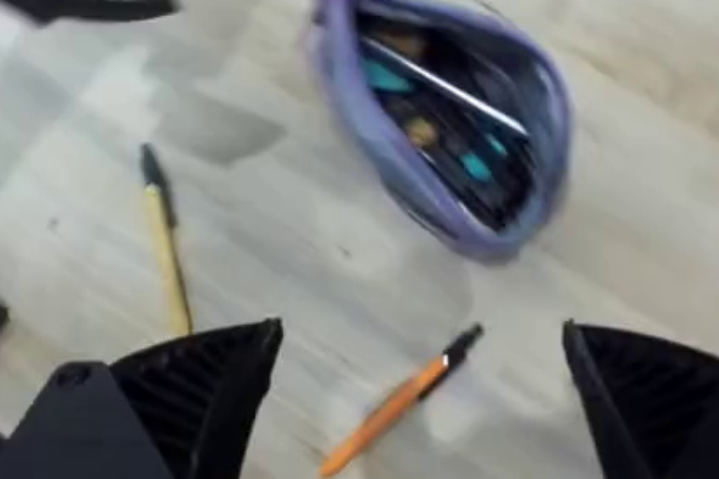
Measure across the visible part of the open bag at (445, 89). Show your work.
Real size ≈ 11.1 cm
Endpoints: (373, 162), (511, 25)
Apparent size = sqrt((511 - 373)^2 + (162 - 25)^2) = 194 px
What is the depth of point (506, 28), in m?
0.358
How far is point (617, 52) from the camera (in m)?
0.458
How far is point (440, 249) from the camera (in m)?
0.445
